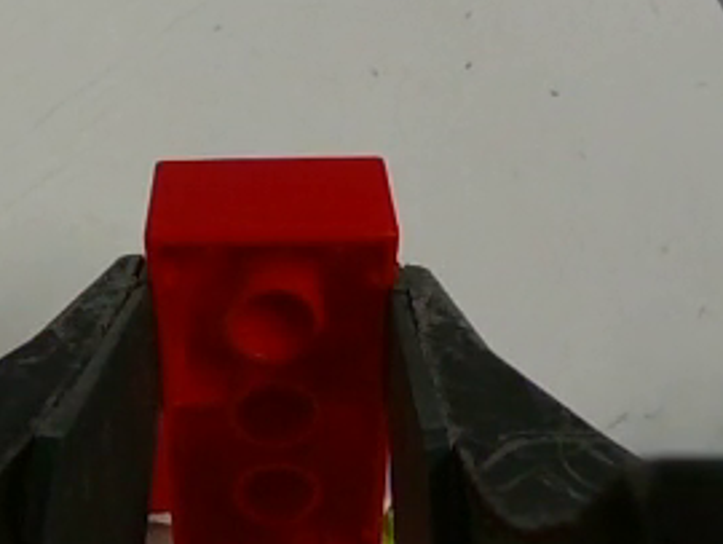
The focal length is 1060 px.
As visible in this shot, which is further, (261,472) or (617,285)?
(617,285)

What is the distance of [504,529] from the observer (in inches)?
2.34

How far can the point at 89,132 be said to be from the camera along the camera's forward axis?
12.14 inches

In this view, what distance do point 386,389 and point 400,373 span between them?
3.1 centimetres

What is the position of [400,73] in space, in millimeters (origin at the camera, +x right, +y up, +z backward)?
(15, 75, -396)

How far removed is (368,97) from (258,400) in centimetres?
25.0

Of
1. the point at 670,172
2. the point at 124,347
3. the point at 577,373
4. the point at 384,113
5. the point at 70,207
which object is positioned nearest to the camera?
the point at 124,347

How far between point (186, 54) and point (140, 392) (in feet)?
0.741

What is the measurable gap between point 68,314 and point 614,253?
376 millimetres

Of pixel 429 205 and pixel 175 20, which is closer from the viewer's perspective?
pixel 175 20

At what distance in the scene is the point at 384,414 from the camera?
15.0 centimetres

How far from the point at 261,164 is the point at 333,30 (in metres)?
0.244

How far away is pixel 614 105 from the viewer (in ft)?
1.580

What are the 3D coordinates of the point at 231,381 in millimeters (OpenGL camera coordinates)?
(-18, -15, -145)

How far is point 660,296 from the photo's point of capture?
48.5cm

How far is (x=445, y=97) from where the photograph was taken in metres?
0.410

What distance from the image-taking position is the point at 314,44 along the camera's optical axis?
370 millimetres

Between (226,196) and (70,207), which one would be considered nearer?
(226,196)

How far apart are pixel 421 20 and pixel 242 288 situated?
0.291 metres

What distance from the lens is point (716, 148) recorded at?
21.03 inches

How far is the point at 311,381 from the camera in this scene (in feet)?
0.480

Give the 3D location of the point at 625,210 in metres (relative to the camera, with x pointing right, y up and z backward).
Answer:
(0.118, 0.028, -0.477)

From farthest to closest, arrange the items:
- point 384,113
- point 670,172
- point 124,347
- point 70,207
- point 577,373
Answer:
point 670,172, point 577,373, point 384,113, point 70,207, point 124,347
